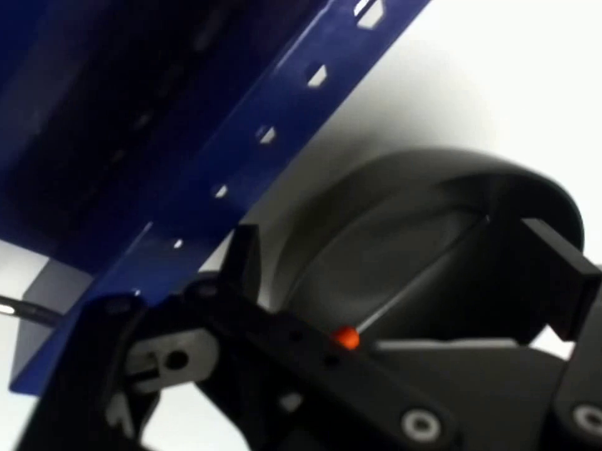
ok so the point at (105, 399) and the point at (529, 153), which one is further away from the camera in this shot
point at (529, 153)
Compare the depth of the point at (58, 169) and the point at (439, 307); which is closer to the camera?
point at (58, 169)
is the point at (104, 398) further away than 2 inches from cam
yep
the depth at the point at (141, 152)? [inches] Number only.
6.8
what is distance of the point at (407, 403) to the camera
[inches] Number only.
2.8
